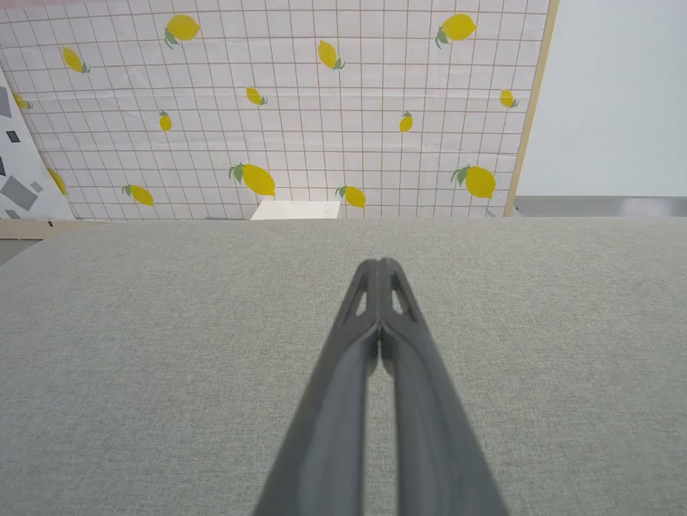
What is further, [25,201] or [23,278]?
[25,201]

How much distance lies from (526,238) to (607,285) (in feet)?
0.307

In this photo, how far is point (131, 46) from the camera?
29.74 inches

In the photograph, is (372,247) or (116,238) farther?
(116,238)

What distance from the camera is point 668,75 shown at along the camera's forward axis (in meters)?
0.827

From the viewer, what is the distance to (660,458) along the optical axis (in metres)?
0.188

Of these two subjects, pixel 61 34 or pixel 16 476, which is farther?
pixel 61 34

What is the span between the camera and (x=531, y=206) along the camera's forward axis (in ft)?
3.508

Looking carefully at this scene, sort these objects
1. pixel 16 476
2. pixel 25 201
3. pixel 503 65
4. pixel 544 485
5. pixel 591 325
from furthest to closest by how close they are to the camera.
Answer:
pixel 25 201 → pixel 503 65 → pixel 591 325 → pixel 16 476 → pixel 544 485

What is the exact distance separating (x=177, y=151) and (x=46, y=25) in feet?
1.153

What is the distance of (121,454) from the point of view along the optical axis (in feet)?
0.716

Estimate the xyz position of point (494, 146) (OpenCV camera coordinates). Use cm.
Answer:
(35.8, -26.5, 80.8)

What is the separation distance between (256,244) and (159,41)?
63.6 centimetres

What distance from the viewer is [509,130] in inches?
30.84

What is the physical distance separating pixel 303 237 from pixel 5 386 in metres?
0.271

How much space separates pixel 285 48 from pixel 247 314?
0.652 meters

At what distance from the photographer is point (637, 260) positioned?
0.340 meters

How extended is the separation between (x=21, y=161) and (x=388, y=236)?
1061mm

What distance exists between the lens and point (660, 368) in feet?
0.774

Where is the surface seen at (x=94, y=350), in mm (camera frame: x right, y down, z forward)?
(-195, 73, 286)

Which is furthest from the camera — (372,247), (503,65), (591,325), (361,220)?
(503,65)

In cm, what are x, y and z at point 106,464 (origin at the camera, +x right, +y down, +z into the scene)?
(-14.0, 12.2, 21.5)

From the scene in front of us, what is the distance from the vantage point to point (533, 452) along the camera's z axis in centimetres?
19.8
